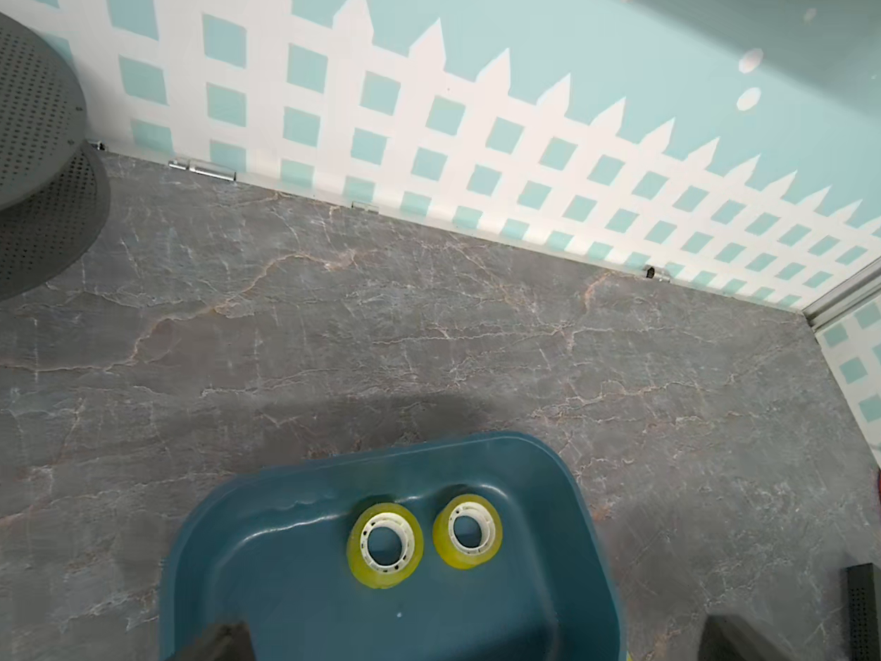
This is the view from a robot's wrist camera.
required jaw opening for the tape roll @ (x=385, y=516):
0.049m
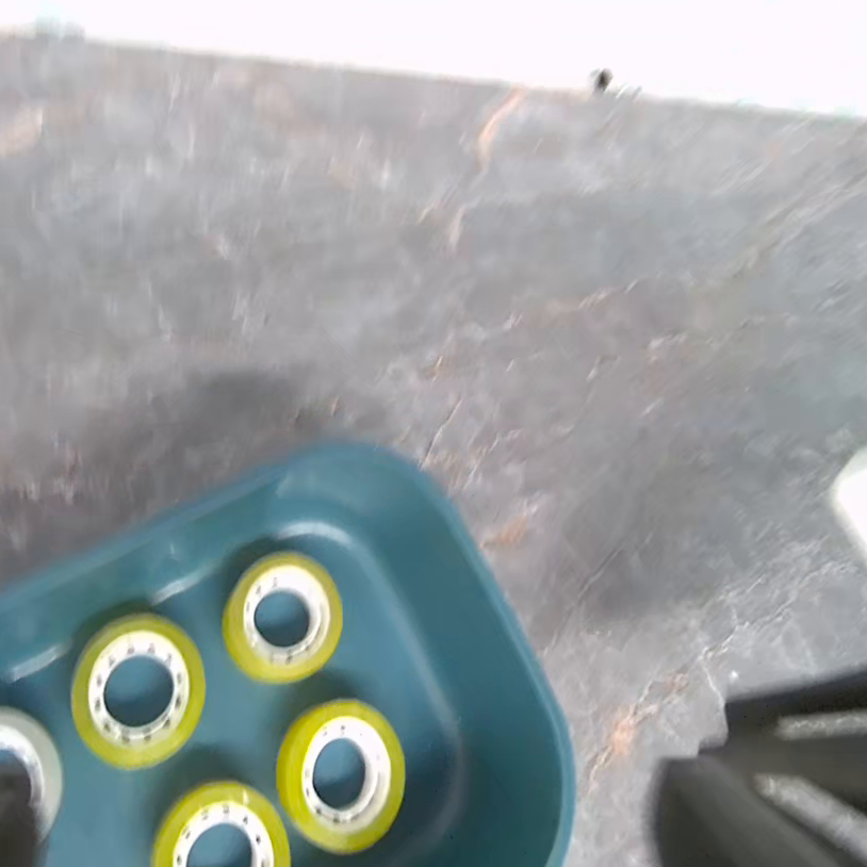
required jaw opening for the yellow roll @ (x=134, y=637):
0.047m
